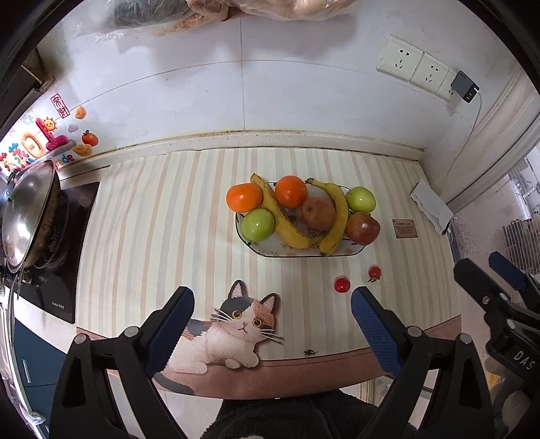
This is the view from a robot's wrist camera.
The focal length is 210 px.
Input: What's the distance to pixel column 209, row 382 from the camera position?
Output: Maybe 28.9 cm.
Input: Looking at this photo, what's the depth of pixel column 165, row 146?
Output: I'd estimate 45.6 cm.
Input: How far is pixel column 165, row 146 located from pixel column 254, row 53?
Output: 32.2 cm
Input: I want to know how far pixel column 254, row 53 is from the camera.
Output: About 27.1 cm.
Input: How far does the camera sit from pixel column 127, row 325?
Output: It's 31.5 cm away.
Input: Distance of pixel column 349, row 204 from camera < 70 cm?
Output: yes
